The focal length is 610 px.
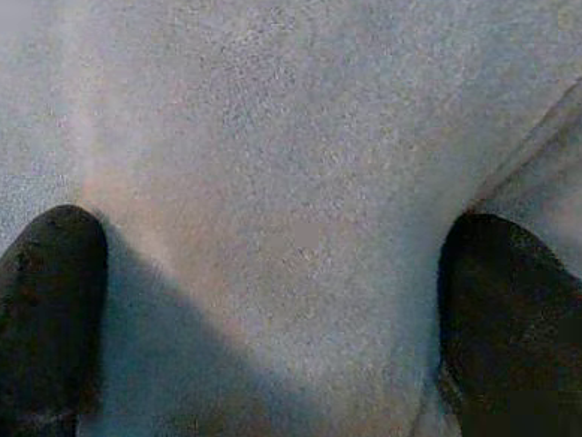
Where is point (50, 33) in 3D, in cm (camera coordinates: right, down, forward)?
(-4.1, -3.2, 10.0)

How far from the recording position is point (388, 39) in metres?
0.077

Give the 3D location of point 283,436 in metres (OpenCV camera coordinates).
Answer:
(-0.001, 0.031, 0.089)

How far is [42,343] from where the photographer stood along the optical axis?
0.070 meters

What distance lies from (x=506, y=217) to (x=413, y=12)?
0.104ft

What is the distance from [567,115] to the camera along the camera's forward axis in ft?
0.264

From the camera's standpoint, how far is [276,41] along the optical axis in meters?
0.080

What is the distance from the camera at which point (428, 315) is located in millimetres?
88

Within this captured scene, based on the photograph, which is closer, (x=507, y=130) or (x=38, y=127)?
(x=507, y=130)

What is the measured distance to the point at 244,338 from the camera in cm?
8.7

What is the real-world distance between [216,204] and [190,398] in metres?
0.029

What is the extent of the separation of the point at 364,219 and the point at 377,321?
0.014 metres

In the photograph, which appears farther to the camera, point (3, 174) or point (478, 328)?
point (3, 174)

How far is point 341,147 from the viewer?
80 millimetres

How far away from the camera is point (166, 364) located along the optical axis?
9.0 centimetres

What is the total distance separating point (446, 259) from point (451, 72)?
0.084ft

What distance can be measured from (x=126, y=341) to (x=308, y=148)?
40 mm

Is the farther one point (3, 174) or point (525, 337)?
point (3, 174)

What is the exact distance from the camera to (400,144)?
0.260 feet

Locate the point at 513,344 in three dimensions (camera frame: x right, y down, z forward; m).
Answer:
(0.027, 0.015, 0.078)

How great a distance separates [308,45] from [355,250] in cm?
2.7
